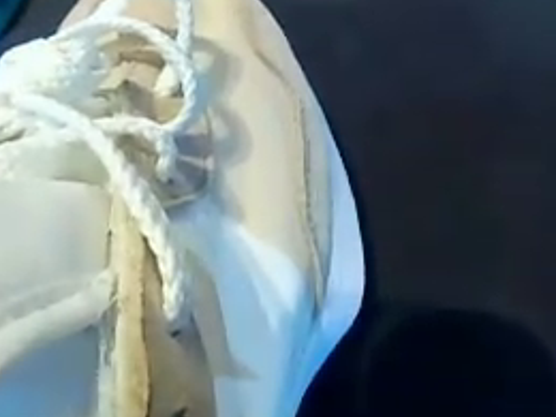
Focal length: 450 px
How far would I have to move to get from the spot at pixel <347, 5> to the spot at pixel <424, 80> in a straight line? Answer in inches. Number only. 2.5
How far would I have to move to get from the spot at pixel <403, 184> to the spot at pixel <465, 242> in a straight line? Answer in inches. Number only. 1.3
How far would I have to move to get from the spot at pixel <390, 383> to the spot at pixel <283, 7> in a straight line? Answer in inches. Number only. 7.6
